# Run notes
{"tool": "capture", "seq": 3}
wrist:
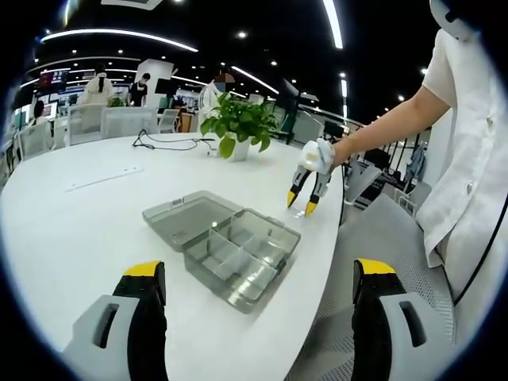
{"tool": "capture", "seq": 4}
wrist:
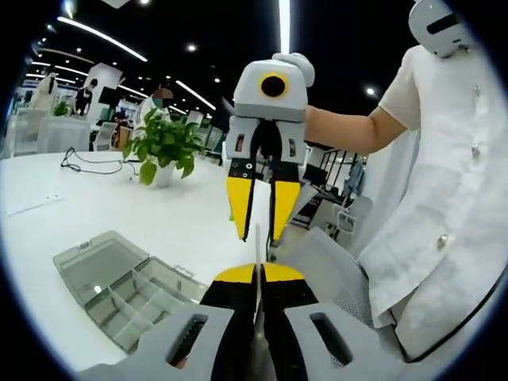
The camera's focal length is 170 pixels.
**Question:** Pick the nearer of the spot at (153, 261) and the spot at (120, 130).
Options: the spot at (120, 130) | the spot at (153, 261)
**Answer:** the spot at (153, 261)

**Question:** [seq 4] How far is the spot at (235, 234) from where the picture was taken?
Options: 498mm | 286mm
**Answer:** 498mm

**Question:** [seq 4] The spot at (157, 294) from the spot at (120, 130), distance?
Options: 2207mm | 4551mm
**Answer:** 4551mm

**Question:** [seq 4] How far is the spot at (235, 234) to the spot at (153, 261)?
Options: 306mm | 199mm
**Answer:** 306mm

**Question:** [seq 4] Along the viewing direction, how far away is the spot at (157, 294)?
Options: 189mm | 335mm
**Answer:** 189mm

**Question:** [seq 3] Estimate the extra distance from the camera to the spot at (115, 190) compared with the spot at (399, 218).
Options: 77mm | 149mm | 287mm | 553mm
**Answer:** 77mm

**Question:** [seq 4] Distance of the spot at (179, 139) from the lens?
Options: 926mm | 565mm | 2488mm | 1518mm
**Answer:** 565mm

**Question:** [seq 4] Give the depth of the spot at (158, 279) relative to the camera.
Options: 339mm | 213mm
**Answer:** 213mm

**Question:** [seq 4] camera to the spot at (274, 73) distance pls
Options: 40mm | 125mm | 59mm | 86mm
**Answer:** 125mm

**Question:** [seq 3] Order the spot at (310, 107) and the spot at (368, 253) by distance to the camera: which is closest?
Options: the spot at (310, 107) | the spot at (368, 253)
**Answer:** the spot at (368, 253)

